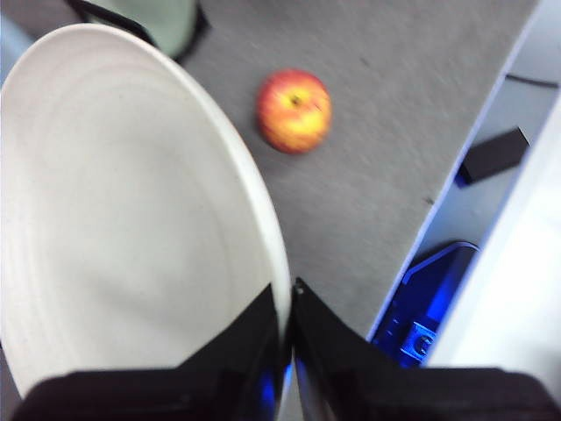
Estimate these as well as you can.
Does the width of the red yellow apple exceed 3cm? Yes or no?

yes

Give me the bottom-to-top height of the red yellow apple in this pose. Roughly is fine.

around 7cm

